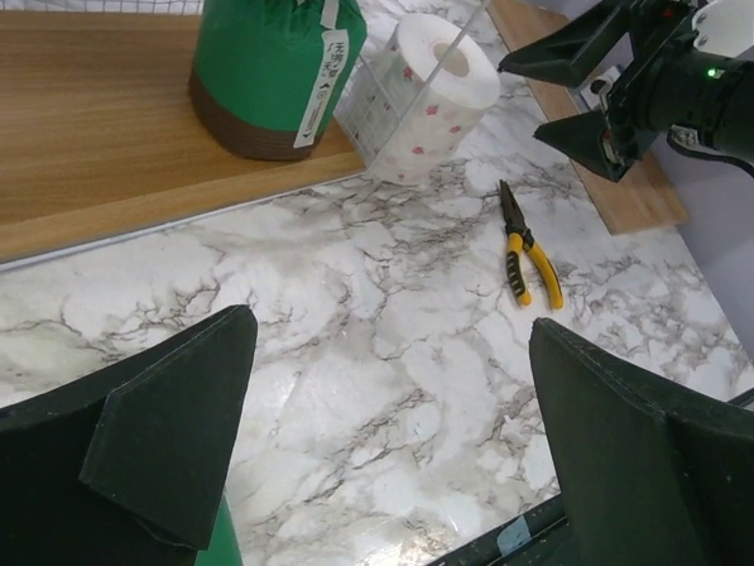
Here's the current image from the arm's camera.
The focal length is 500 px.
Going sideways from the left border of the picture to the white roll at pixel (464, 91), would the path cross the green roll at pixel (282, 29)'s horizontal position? yes
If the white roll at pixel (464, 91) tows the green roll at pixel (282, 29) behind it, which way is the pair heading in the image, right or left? right
